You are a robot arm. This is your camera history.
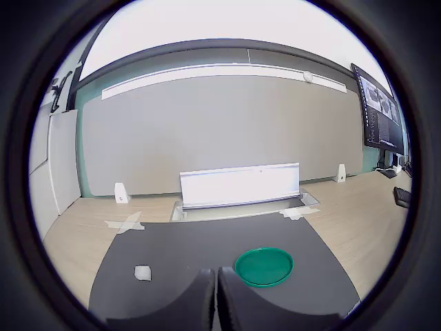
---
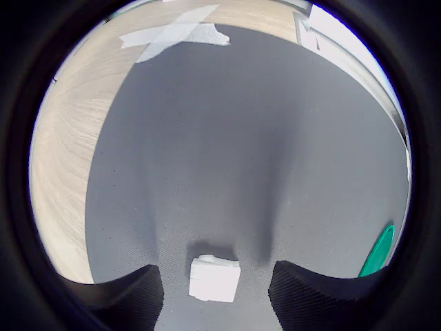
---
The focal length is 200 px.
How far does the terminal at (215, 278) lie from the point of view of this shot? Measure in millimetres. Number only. 81
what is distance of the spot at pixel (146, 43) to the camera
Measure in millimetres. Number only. 105
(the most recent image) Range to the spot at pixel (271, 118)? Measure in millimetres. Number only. 97
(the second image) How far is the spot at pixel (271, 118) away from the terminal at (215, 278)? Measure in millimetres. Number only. 87
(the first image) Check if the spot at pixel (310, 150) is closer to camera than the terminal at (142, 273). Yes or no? No.
